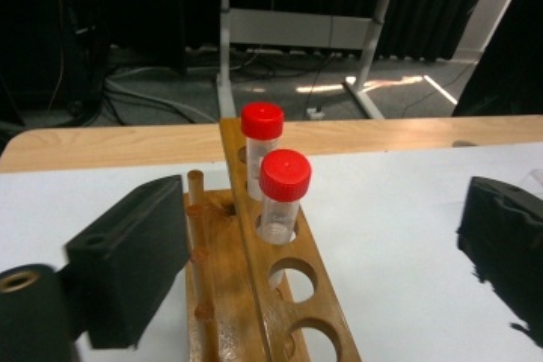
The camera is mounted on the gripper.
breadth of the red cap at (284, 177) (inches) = 0.8
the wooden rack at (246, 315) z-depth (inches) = 8.0
